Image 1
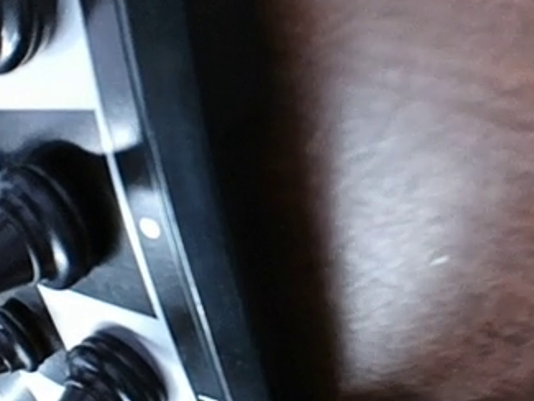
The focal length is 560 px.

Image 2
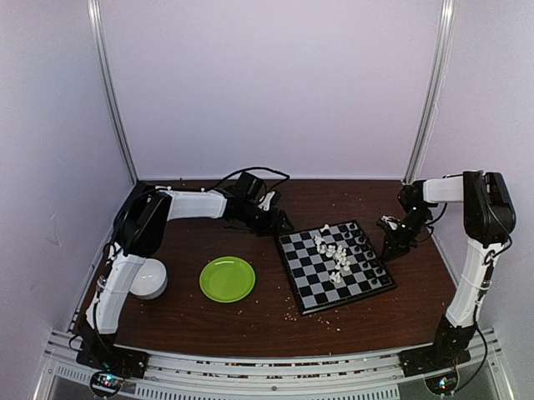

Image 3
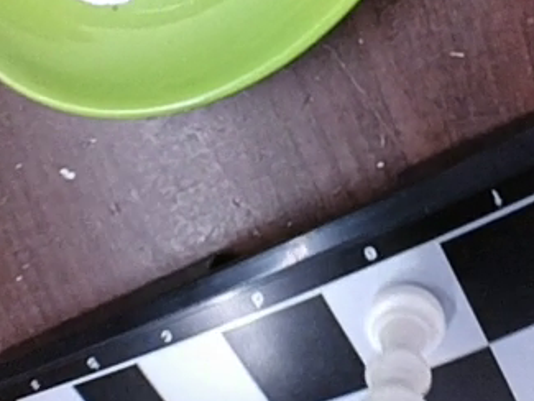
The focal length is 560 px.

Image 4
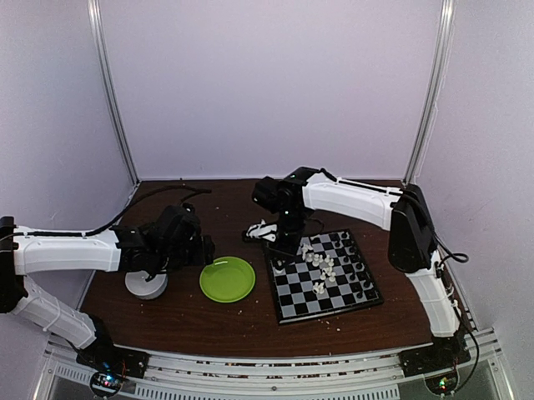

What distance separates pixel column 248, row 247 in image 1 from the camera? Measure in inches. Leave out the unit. 3.3
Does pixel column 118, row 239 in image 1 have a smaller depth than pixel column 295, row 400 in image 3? Yep.
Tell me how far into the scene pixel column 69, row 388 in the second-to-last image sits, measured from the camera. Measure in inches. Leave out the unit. 6.8
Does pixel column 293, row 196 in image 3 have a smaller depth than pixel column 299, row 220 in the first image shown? Nope.
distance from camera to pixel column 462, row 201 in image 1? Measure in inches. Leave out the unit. 2.4
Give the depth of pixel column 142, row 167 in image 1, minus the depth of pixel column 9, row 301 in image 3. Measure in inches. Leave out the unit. -5.0
